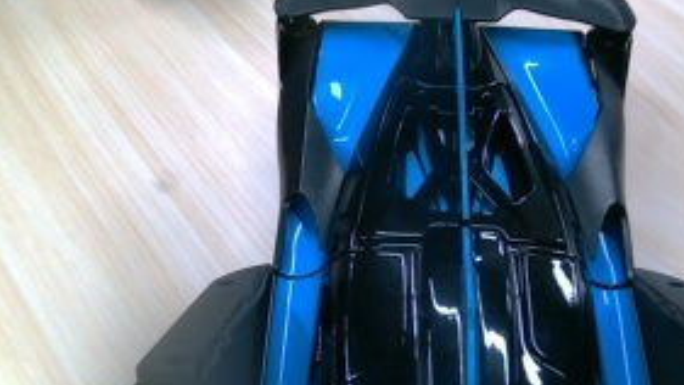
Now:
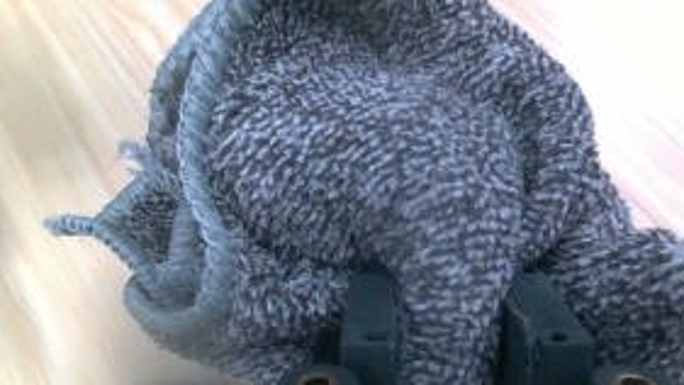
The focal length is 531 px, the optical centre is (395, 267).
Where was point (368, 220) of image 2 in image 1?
out of view
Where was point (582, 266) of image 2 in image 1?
out of view
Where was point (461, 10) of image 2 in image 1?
out of view
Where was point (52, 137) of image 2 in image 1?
out of view
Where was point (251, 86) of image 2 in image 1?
out of view
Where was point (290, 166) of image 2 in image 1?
out of view
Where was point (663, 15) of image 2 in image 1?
out of view
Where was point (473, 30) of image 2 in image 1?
out of view
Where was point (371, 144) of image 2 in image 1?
out of view
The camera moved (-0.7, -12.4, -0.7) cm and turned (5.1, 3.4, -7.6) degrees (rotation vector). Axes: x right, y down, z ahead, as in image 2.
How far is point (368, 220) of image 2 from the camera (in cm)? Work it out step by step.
In image 1: out of view, so can't triangulate
Depth ≈ 8.7 cm
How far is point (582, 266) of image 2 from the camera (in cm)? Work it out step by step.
In image 1: out of view, so can't triangulate
Depth ≈ 8.8 cm
